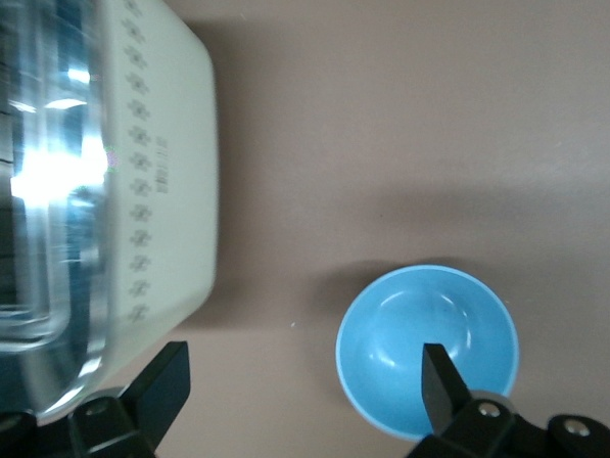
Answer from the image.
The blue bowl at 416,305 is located 17.9 cm from the end effector's fingertips.
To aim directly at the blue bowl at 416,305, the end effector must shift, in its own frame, down.
